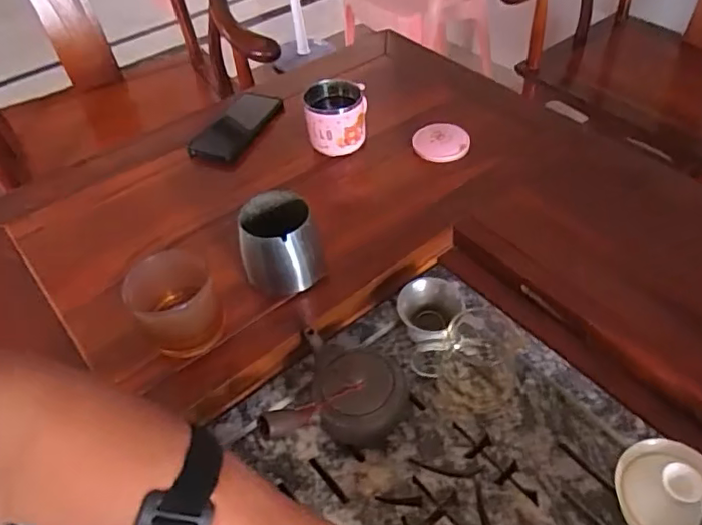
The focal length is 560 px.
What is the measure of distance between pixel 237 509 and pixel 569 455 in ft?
1.115

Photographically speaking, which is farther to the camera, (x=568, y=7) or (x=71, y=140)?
(x=568, y=7)

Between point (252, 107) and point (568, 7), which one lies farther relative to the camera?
point (568, 7)

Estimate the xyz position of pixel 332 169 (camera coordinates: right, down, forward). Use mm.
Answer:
(-24, -131, 797)

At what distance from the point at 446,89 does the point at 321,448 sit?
585mm

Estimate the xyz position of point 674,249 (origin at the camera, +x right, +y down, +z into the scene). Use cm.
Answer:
(38.7, -1.5, 64.2)

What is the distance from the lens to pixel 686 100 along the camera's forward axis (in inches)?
55.39

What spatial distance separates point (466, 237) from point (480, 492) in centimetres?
28.9

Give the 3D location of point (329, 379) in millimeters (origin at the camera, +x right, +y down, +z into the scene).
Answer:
(-19, 111, 543)

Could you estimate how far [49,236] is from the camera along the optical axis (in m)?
0.746

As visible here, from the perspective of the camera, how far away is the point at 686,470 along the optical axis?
0.436 metres

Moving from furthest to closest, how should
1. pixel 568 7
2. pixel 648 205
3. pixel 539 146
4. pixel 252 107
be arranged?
pixel 568 7, pixel 252 107, pixel 539 146, pixel 648 205

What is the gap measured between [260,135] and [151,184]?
6.74 inches

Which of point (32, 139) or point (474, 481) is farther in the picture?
point (32, 139)

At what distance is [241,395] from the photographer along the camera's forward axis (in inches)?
23.16

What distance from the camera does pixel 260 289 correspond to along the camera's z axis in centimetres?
64.0

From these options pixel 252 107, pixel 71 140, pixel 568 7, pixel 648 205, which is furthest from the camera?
pixel 568 7

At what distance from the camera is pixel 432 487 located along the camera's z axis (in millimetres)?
521

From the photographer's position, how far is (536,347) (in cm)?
59.6

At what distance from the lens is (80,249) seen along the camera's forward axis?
0.729m

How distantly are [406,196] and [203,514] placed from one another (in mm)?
495

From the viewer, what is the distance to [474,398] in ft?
1.848

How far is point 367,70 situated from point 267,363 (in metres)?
0.569
